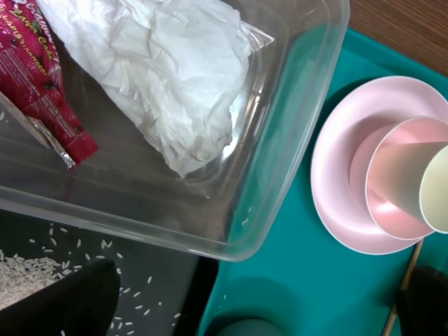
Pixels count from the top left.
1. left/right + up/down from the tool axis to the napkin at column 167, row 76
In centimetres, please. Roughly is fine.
Slide 7 cm left and 4 cm up.
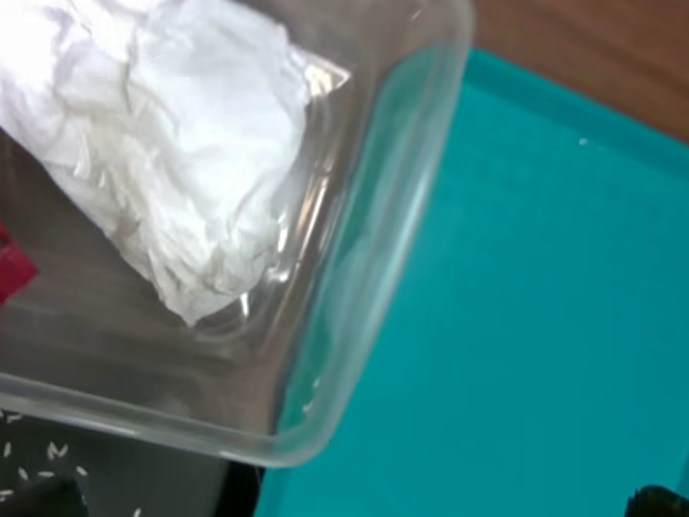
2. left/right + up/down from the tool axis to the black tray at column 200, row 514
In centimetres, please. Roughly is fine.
Slide 8 cm left and 16 cm down.
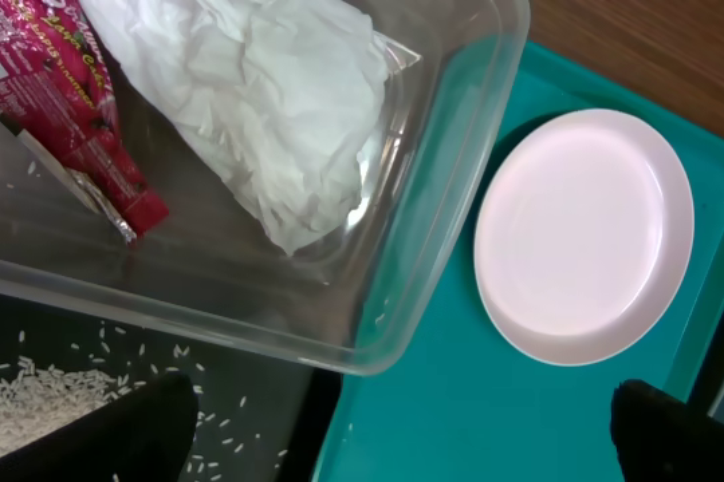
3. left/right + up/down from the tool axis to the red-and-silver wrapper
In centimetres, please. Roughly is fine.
Slide 15 cm left and 3 cm up.
